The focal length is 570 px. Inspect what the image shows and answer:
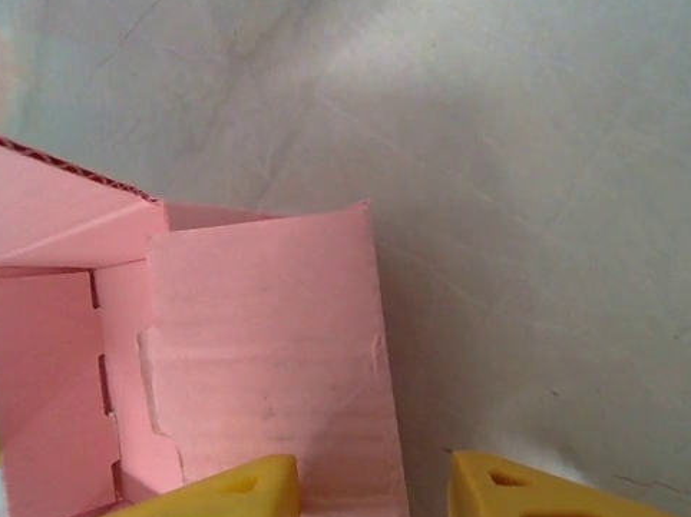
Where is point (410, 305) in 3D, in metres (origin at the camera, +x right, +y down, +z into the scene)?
(0.014, 0.010, 0.116)

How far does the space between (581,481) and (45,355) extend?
198mm

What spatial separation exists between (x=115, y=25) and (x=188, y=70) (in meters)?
0.056

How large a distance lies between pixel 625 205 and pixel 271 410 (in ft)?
0.210

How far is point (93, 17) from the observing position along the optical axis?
8.63 inches

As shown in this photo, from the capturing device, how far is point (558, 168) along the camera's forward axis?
0.091 meters

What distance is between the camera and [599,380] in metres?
0.089

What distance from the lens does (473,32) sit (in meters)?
0.100

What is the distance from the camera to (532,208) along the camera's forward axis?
9.5cm

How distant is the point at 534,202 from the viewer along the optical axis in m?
0.094

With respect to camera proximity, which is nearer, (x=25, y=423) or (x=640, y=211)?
(x=640, y=211)

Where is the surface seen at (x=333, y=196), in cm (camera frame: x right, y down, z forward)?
(-0.3, -1.4, 13.0)

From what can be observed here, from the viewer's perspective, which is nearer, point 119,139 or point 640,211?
point 640,211

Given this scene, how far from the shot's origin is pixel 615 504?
0.069 m

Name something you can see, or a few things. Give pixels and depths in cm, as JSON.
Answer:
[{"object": "paper box", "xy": [270, 358], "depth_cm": 9.1}]

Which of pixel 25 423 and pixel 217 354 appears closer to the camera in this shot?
pixel 217 354

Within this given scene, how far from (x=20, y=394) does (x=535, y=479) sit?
0.198 m

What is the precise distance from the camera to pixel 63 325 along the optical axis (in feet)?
0.728
